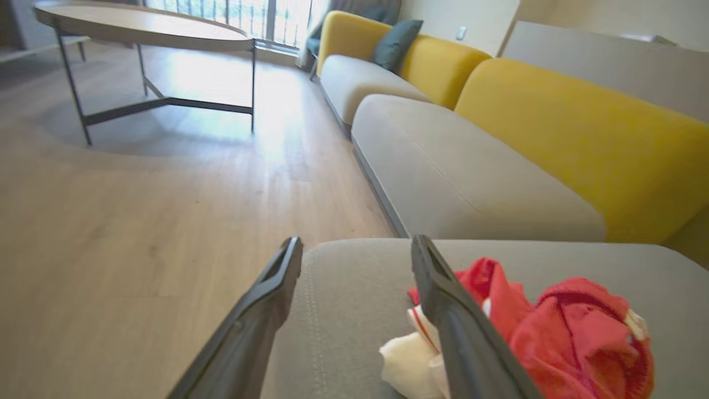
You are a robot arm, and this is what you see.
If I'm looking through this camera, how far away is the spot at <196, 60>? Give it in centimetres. 237.2 centimetres
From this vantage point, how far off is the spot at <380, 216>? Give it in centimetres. 111.9 centimetres
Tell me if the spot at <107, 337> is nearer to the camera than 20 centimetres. no
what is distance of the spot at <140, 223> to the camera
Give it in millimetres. 816 millimetres
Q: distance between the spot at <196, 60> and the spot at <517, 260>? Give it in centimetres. 285.5 centimetres
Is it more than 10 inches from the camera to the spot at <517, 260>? yes
